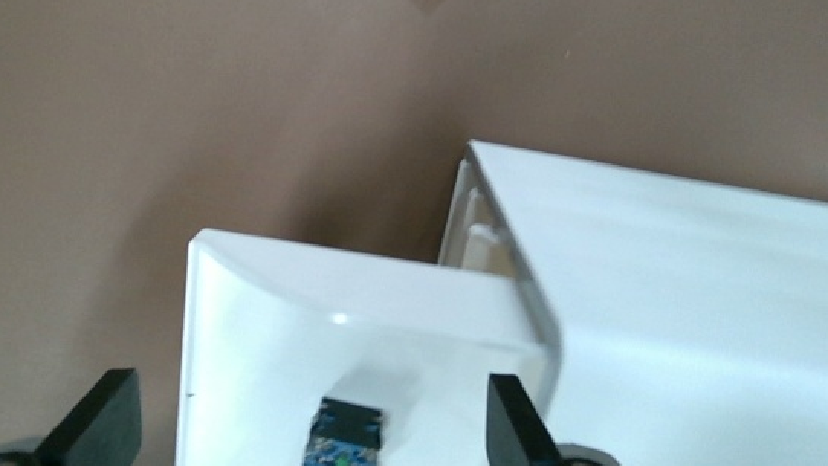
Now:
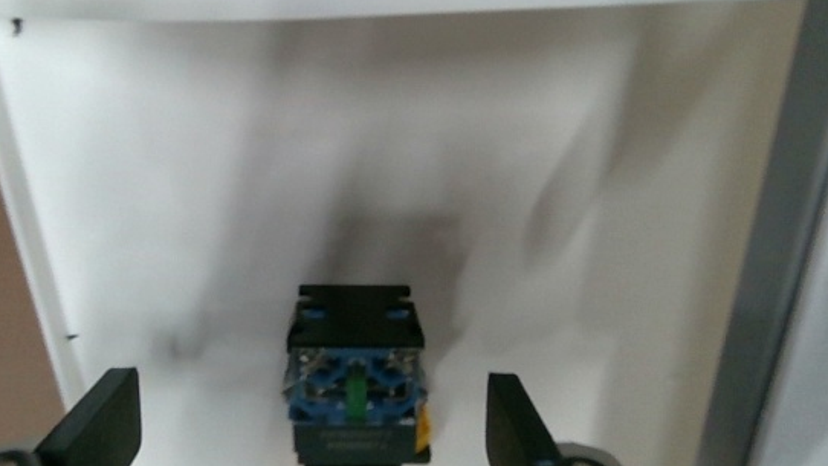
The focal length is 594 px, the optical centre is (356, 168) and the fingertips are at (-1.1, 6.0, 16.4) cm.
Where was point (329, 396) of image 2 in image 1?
[326, 464]
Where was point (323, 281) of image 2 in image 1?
[336, 398]
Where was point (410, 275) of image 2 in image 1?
[385, 404]
